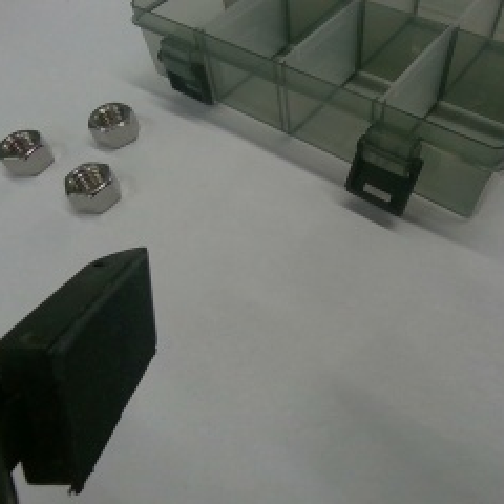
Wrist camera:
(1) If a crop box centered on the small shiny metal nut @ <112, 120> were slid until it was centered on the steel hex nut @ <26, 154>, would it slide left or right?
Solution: left
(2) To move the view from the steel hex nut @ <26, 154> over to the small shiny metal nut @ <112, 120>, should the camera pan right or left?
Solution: right
